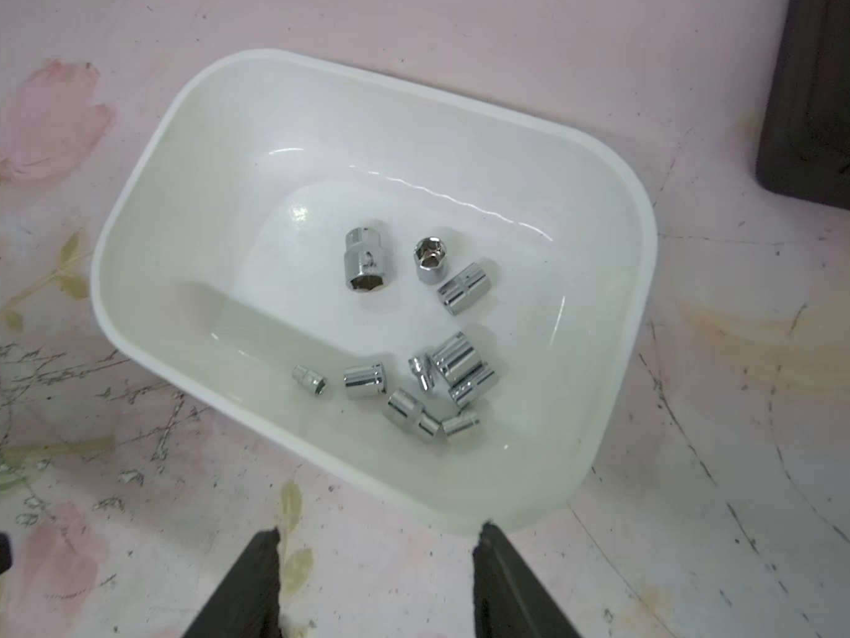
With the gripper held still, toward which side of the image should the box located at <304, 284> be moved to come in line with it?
right
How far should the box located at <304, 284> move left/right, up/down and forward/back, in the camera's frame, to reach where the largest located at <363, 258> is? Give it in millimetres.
right: 37, then up: 13, then back: 12
